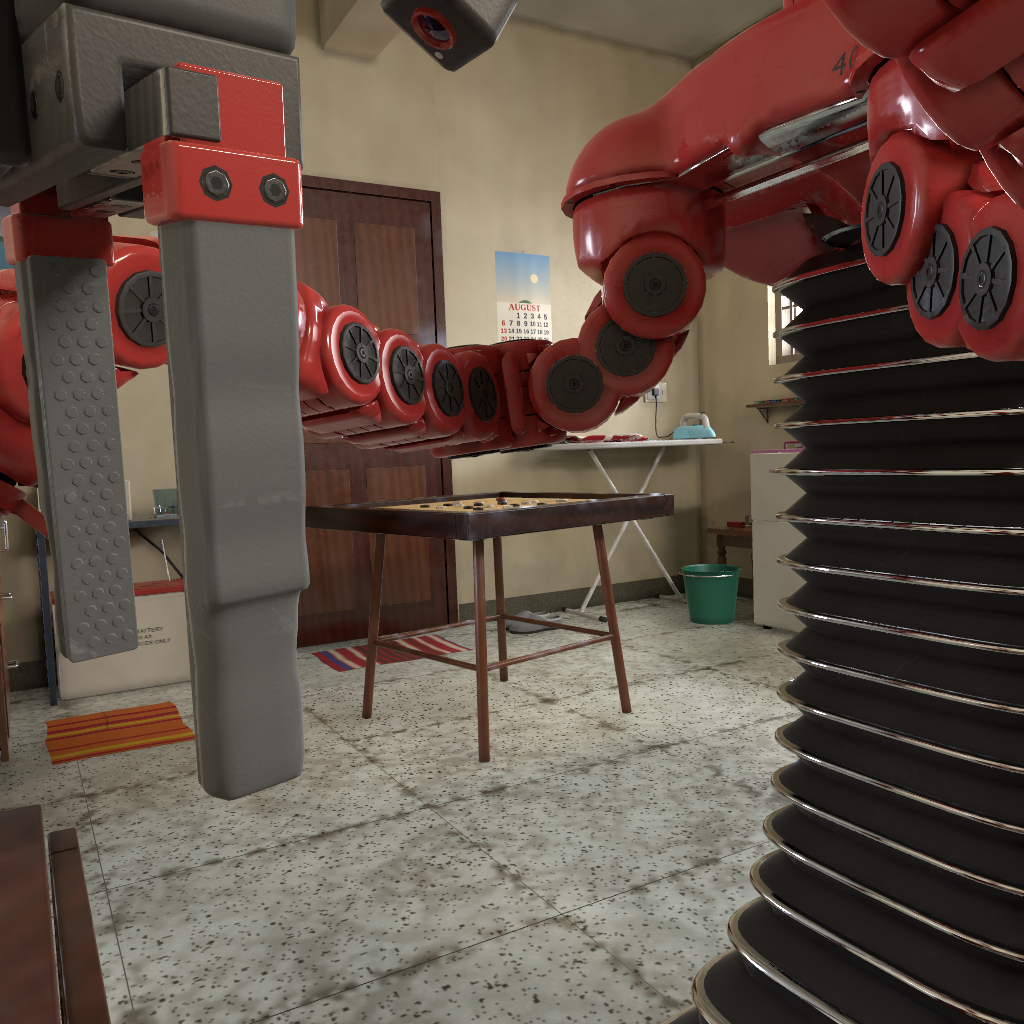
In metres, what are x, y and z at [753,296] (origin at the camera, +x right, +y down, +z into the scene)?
(1.277, -1.139, 4.606)

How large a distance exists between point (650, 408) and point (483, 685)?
110.04 inches

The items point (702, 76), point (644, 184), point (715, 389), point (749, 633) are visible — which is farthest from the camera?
point (715, 389)

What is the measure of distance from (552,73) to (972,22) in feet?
15.32

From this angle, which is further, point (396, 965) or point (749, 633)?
point (749, 633)

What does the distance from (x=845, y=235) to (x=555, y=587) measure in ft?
12.68

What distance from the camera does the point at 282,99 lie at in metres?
0.14

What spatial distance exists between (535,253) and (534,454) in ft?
3.35

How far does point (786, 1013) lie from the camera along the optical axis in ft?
2.62

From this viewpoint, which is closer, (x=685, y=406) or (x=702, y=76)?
(x=702, y=76)

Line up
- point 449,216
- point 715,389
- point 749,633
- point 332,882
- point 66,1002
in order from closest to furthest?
point 66,1002 → point 332,882 → point 749,633 → point 449,216 → point 715,389

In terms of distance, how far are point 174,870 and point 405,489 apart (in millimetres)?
2465

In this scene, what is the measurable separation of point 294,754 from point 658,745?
244.7 centimetres

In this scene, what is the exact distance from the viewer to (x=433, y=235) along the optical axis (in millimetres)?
4146

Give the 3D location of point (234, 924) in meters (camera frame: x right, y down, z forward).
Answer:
(-0.512, 0.761, 1.607)

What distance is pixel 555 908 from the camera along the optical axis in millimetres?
1620

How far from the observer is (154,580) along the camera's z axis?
3.60 meters

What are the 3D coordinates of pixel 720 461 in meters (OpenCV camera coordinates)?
(1.173, -0.284, 4.902)

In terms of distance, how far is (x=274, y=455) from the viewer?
14.6 cm

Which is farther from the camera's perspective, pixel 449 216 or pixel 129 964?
pixel 449 216

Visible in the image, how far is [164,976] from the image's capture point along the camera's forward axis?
1.45 metres

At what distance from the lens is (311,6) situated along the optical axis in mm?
3825

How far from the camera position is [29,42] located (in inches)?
5.70
